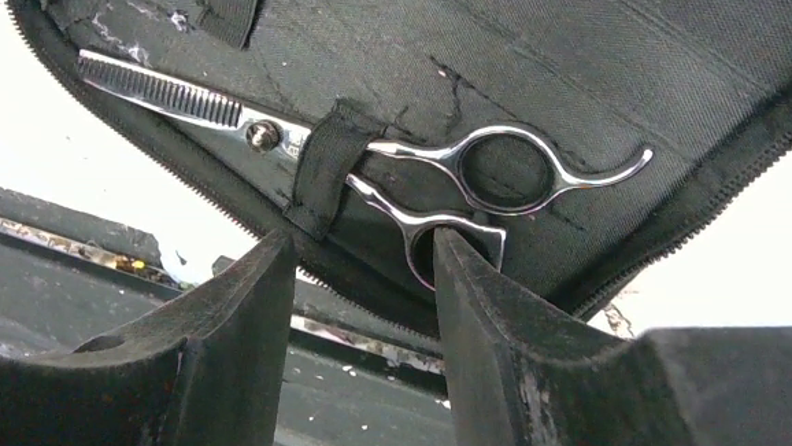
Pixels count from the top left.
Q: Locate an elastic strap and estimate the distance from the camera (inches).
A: (324, 168), 6.0 inches
